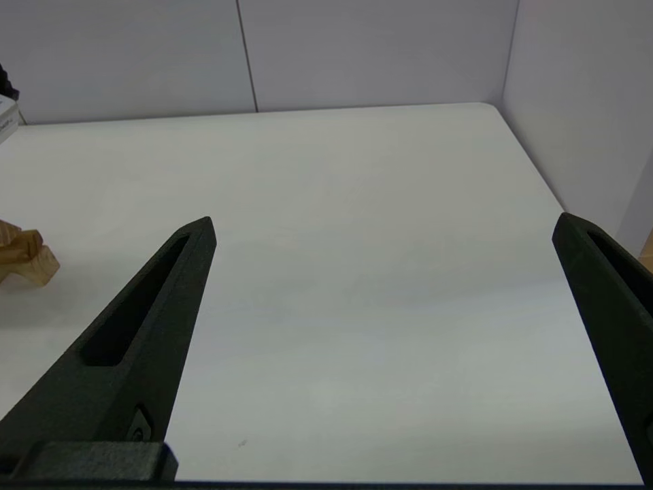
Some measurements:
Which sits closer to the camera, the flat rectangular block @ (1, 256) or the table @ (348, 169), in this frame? The flat rectangular block.
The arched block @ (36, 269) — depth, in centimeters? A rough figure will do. 41 centimeters.
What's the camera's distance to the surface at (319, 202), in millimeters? 497 millimeters.
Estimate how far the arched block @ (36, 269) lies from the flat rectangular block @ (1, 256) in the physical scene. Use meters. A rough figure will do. 0.03 meters.
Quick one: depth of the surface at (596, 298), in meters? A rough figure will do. 0.10 meters.
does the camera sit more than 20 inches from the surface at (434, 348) No.
